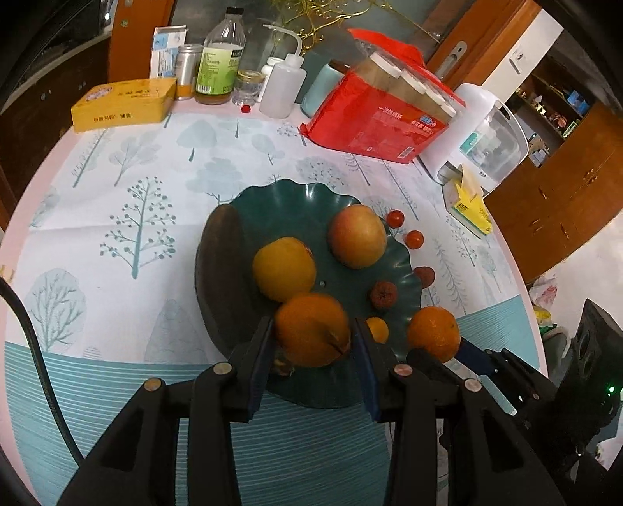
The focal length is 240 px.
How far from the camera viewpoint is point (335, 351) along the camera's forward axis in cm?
10.2

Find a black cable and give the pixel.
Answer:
[37,350]

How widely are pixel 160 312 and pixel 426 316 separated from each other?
20.8 centimetres

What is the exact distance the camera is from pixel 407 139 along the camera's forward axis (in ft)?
1.306

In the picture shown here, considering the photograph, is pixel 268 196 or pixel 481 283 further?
pixel 481 283

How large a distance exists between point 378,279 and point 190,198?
23.2 centimetres

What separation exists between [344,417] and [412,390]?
6.07 inches

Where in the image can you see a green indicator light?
(610,389)

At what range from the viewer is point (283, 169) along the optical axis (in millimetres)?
313

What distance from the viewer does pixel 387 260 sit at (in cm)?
28.2

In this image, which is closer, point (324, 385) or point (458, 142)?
point (324, 385)

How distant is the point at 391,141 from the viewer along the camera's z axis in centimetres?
39.6

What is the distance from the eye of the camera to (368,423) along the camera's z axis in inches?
7.38

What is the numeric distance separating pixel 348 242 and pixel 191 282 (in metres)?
0.149

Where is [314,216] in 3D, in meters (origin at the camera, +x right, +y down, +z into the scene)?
(0.005, -0.055, 0.273)

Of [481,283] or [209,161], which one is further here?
[481,283]

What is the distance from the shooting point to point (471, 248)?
437mm

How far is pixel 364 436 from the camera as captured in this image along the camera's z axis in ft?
0.586

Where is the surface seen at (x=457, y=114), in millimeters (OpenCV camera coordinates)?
(340, -346, 394)
